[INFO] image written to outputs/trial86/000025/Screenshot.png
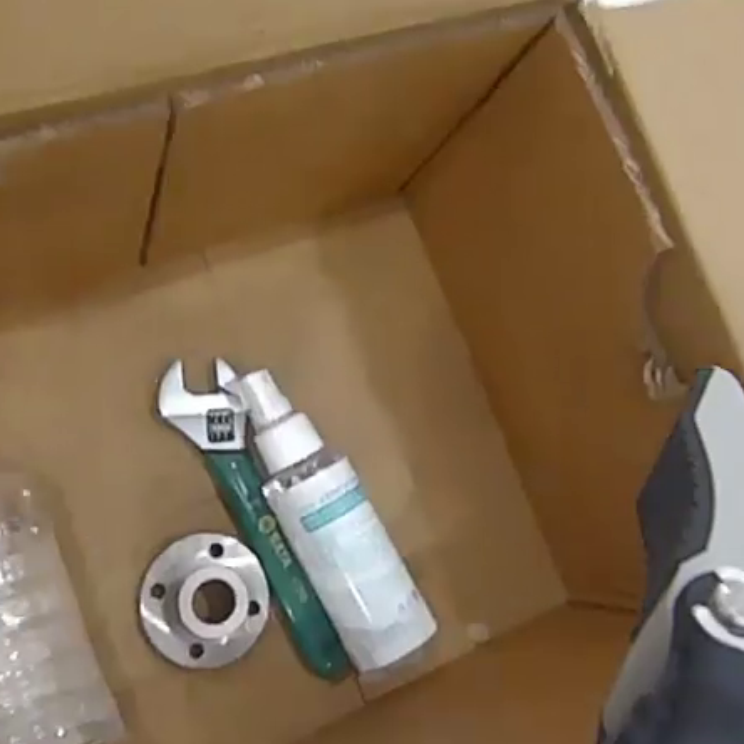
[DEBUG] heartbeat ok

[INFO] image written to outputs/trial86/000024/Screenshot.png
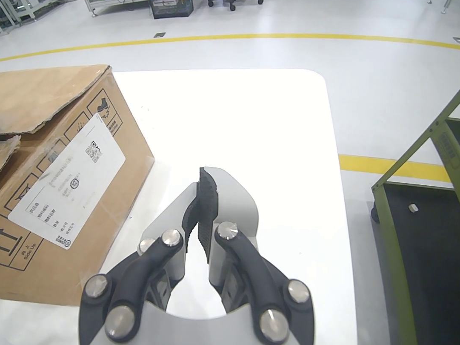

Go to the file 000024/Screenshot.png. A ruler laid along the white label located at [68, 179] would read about 5.0 in.
